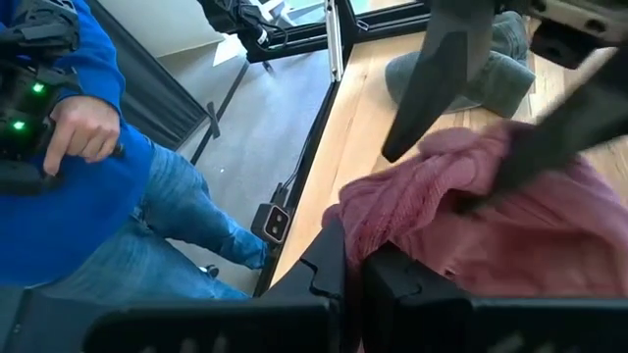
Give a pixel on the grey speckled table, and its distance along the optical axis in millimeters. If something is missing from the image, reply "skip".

skip

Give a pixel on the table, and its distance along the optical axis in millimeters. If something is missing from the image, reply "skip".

(339, 142), 537 millimetres

